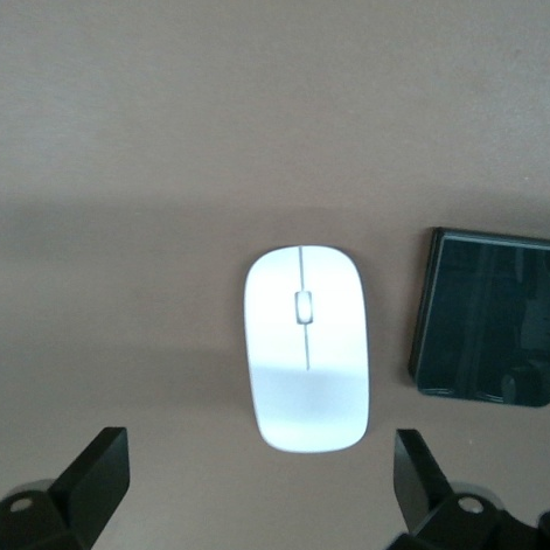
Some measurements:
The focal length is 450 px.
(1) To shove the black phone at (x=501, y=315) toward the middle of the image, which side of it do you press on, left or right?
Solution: right
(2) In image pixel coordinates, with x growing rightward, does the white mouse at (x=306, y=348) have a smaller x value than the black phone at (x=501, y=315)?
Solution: yes
